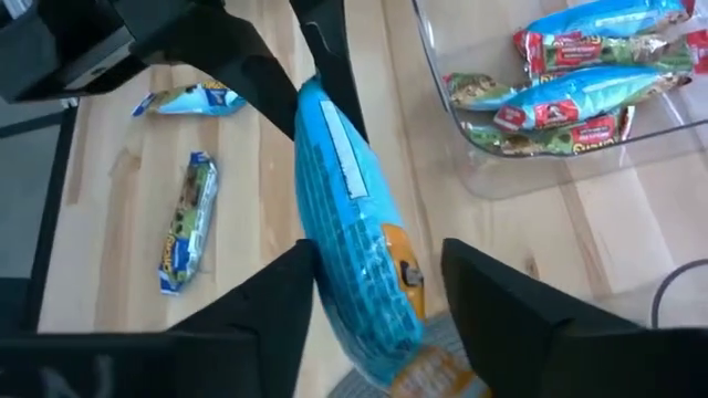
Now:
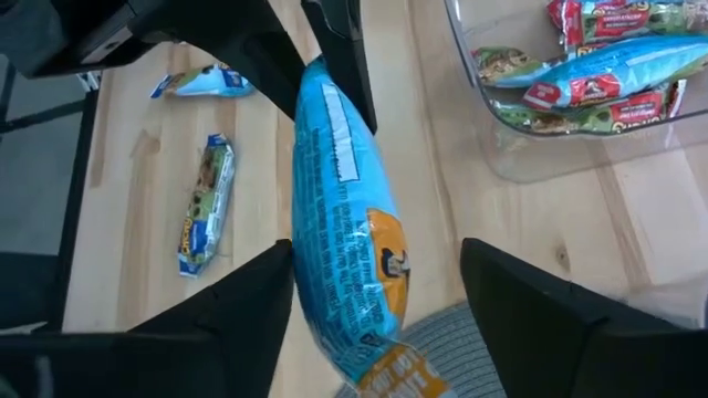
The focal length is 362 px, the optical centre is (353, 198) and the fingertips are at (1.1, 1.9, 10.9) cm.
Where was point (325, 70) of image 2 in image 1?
[322, 89]
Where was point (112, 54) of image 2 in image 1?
[96, 80]
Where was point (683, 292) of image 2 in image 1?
[636, 298]
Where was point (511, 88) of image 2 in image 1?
[482, 111]
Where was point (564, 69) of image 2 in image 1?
[529, 94]
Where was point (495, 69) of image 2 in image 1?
[466, 93]
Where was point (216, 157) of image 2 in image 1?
[199, 175]
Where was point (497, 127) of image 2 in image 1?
[469, 147]
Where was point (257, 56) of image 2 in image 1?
[255, 76]
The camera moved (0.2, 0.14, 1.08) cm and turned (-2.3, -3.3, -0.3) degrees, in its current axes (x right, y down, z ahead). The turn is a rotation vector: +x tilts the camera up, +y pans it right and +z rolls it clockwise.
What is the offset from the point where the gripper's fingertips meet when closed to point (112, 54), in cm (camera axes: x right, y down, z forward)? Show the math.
Match in image 1: (96, 80)
Lens distortion: small
Without the rotation = (96, 80) rotated by (2.3, 3.3, 0.3) degrees = (124, 67)
Disparity in y = 67 - 54 = 13 px
Pixels from centre = 67 - 198 = -131 px
Depth = (focal length * move down - pixels from centre * move ahead) / disparity = (362 * 0.14 - (-131) * 1.08) / 13 = (50.68 - (-141.48)) / 13 = 192.16 / 13 = 14.8 cm
Right of the camera: about -10.0 cm
Down from the camera: about -6.0 cm
Offset = (right, down, depth) - fingertips = (-10.0, -6.0, 14.8) - (1.1, 1.9, 10.9) = (-11.1, -7.9, 3.9) cm
Between the fingers? no
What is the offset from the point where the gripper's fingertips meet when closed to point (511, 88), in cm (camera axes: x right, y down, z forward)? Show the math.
Match in image 1: (482, 111)
Lens distortion: small
Without the rotation = (482, 111) rotated by (2.3, 3.3, 0.3) degrees = (508, 94)
Disparity in y = 94 - 88 = 6 px, too small to triangulate
Estimated depth: about 27.3 cm
Right of the camera: about 12.1 cm
Down from the camera: about -8.3 cm
Offset = (right, down, depth) - fingertips = (12.1, -8.3, 27.3) - (1.1, 1.9, 10.9) = (11.0, -10.2, 16.4) cm
Between the fingers? no
